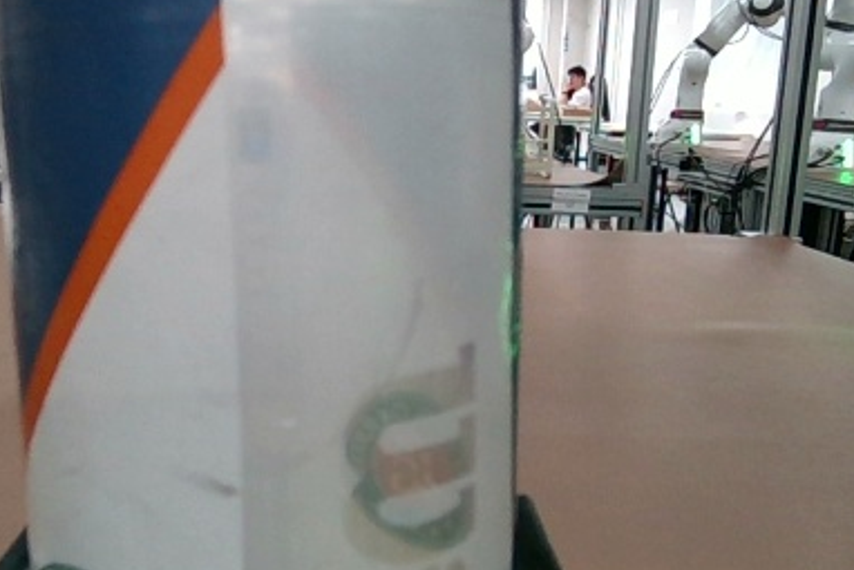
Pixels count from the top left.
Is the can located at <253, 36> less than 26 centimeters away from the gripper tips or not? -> yep
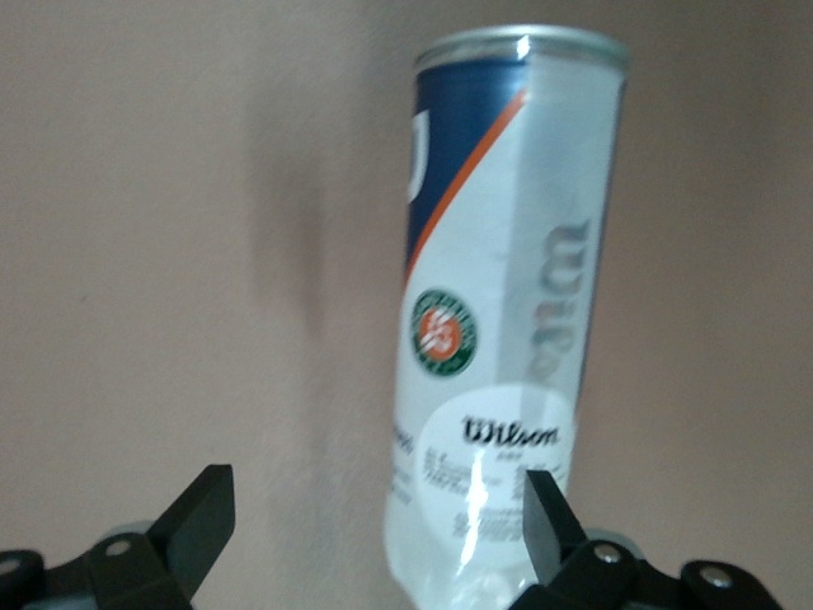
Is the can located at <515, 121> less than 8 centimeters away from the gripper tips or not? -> nope
